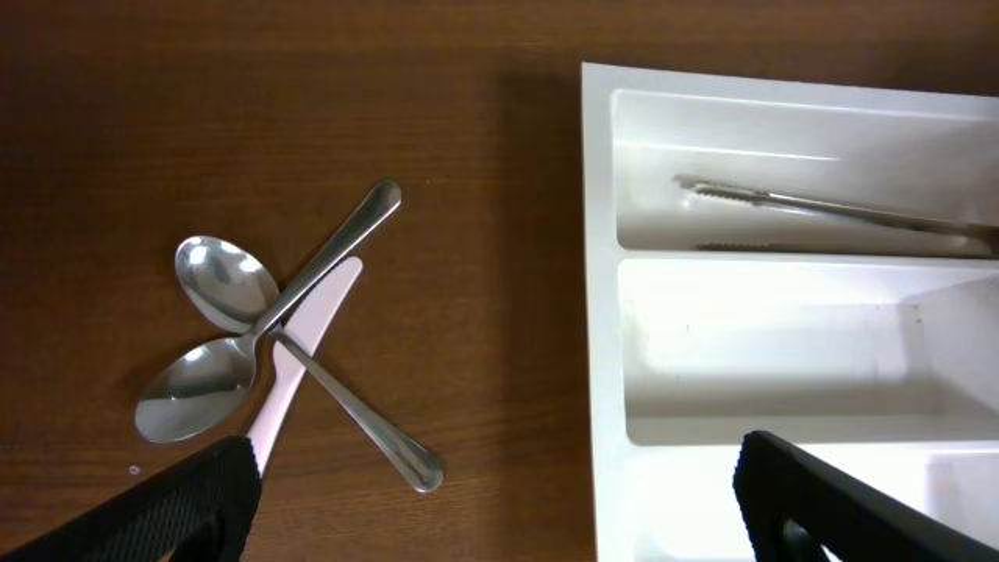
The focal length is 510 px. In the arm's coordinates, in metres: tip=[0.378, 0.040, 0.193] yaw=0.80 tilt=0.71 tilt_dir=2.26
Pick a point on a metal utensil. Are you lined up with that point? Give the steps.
Metal utensil: at (195, 392)
Going straight down, the gripper lands at: (465, 427)
Error right in the picture ≈ -0.143 m
Error up in the picture ≈ 0.017 m
Picture right, in the arm's axes = (cos(yaw), sin(yaw)) = (cos(0.80), sin(0.80)) = (0.697, 0.717)
Picture up, in the arm's axes = (-sin(yaw), cos(yaw)) = (-0.717, 0.697)
Move = error right · picture right + error up · picture up = -0.143 · (0.697, 0.717) + 0.017 · (-0.717, 0.697) = (-0.112, -0.091) m
Target = tip + move = (0.378, 0.040) + (-0.112, -0.091) = (0.266, -0.051) m
Length of the move = √((-0.112)² + (-0.091)²) = 0.144 m
Lined up (within 0.02 m)? 0.144 ≥ 0.02, so no
